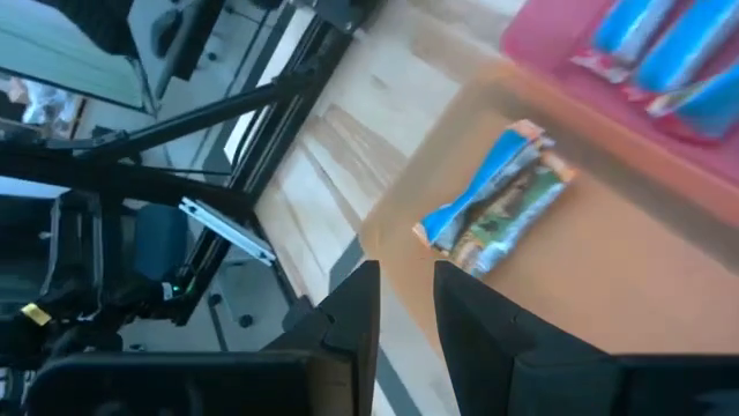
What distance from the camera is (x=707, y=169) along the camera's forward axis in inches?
9.06

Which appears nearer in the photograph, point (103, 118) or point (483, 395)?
point (483, 395)

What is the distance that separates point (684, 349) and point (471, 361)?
230mm

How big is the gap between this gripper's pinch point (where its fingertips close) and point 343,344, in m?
0.051

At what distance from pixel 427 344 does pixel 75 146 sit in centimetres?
43.2

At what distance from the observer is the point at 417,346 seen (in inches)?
13.65

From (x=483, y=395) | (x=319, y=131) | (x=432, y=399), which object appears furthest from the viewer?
(x=319, y=131)

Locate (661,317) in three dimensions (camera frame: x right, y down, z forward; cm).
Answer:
(18.3, 6.7, 23.3)

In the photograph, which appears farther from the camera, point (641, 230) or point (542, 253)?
point (542, 253)

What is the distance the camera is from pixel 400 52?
43.0cm

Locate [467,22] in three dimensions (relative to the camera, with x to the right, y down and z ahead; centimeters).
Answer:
(9.7, -18.8, 37.5)

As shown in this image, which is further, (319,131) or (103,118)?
(103,118)

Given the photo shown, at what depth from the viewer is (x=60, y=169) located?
411mm

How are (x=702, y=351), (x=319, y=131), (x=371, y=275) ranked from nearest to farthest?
(x=371, y=275)
(x=702, y=351)
(x=319, y=131)

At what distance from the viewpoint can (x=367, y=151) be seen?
1.436ft

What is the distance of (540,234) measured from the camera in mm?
290

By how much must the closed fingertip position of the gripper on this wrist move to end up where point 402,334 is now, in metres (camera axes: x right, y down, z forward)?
(0.020, 0.101, 0.251)

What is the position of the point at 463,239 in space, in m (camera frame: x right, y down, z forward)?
(0.077, 0.024, 0.310)

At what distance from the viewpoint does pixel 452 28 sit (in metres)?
0.386

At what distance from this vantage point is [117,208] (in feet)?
2.189

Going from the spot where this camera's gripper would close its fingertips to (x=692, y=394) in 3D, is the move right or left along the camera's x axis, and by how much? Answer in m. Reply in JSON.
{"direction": "right", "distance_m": 0.021}

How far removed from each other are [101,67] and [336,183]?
3.917m

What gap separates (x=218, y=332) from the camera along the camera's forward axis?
2.077m

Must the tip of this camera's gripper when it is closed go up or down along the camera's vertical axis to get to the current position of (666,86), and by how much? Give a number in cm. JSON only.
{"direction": "up", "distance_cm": 9.6}

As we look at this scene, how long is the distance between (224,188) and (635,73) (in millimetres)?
507

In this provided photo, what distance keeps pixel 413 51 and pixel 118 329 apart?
0.601 meters

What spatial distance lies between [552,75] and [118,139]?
455 millimetres
